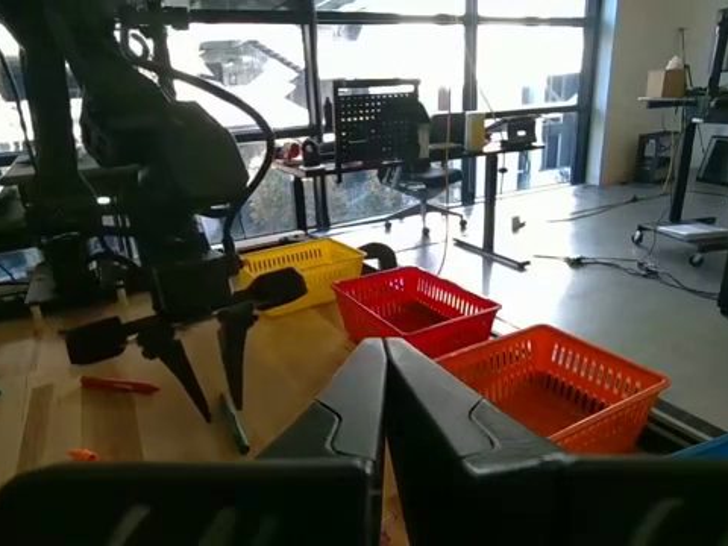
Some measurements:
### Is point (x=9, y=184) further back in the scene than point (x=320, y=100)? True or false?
false

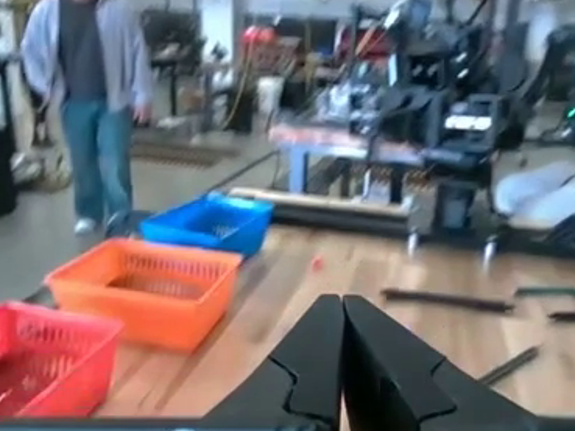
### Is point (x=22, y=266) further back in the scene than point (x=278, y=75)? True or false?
false

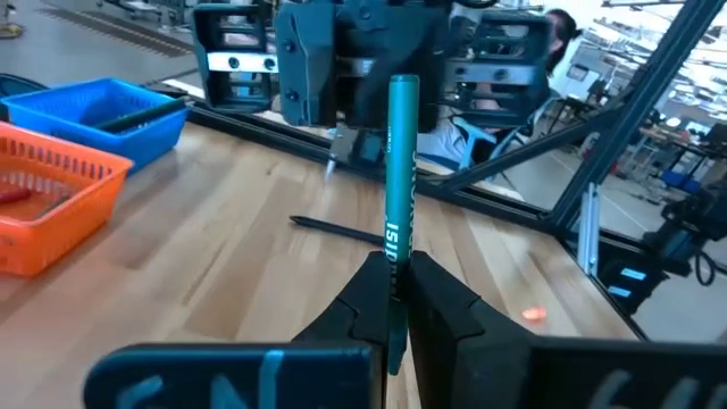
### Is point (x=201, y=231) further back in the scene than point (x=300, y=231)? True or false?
false

